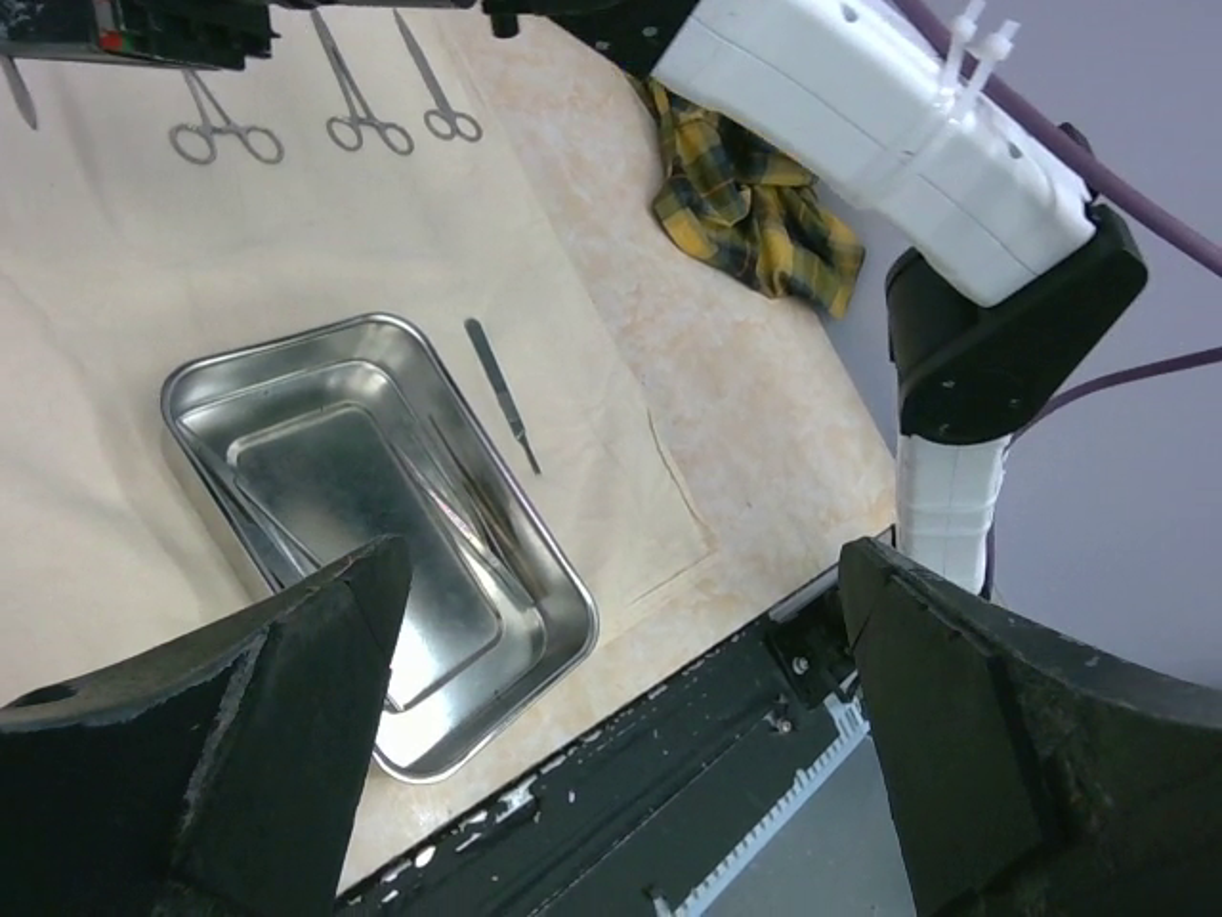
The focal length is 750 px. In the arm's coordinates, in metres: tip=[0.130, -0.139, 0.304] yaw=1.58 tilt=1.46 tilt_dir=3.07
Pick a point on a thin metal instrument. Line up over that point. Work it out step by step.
Thin metal instrument: pixel (472, 325)
Spot straight below the gripper: (271, 766)
Offset right in the picture ≈ 0.062 m
Offset up in the picture ≈ 0.306 m
Picture right, in the arm's axes = (cos(yaw), sin(yaw)) = (cos(1.58), sin(1.58)) = (-0.009, 1.000)
Picture up, in the arm's axes = (-sin(yaw), cos(yaw)) = (-1.000, -0.009)
Move = offset right × picture right + offset up × picture up = 0.062 × (-0.009, 1.000) + 0.306 × (-1.000, -0.009) = (-0.307, 0.059) m
Goal = tip + move = (0.130, -0.139) + (-0.307, 0.059) = (-0.177, -0.080) m
Length of the move = √((-0.307)² + 0.059²) = 0.313 m
Lined up before the move (within 0.02 m)? 0.313 ≥ 0.02, so no
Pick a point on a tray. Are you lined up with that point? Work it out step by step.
Tray: pixel (333, 438)
Spot straight below the gripper: (271, 766)
Offset right in the picture ≈ -0.011 m (measured parallel to the ground, though from here the point appears right of the landing spot)
Offset up in the picture ≈ 0.181 m
Picture right, in the arm's axes = (cos(yaw), sin(yaw)) = (cos(1.58), sin(1.58)) = (-0.009, 1.000)
Picture up, in the arm's axes = (-sin(yaw), cos(yaw)) = (-1.000, -0.009)
Move = offset right × picture right + offset up × picture up = -0.011 × (-0.009, 1.000) + 0.181 × (-1.000, -0.009) = (-0.181, -0.013) m
Goal = tip + move = (0.130, -0.139) + (-0.181, -0.013) = (-0.051, -0.152) m
Length of the move = √((-0.181)² + (-0.013)²) = 0.181 m
Lined up (within 0.02 m)? 0.181 ≥ 0.02, so no
